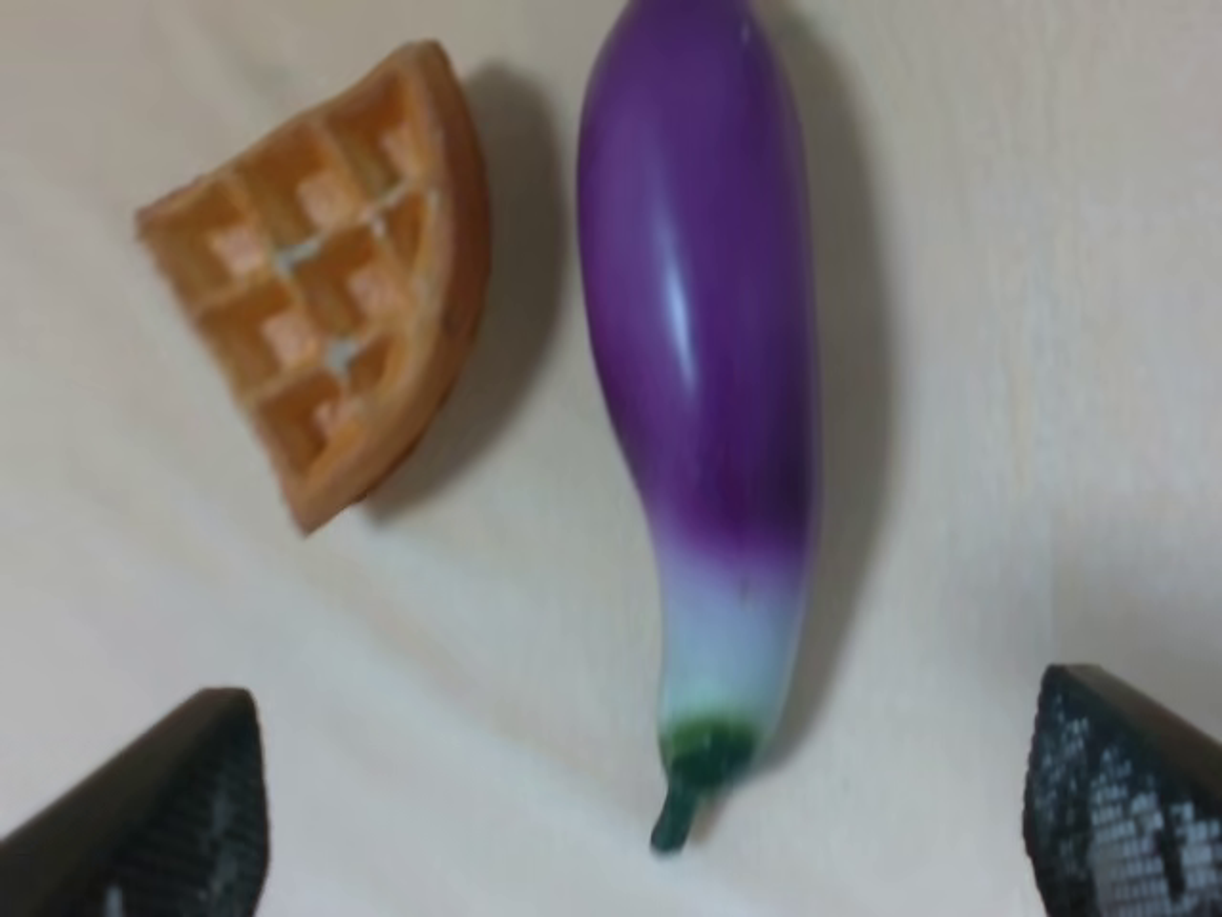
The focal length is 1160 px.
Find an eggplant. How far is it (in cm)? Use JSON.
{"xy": [694, 211], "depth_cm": 22.5}
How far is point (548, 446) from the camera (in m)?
0.285
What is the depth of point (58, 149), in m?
0.288
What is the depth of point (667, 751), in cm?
26.6
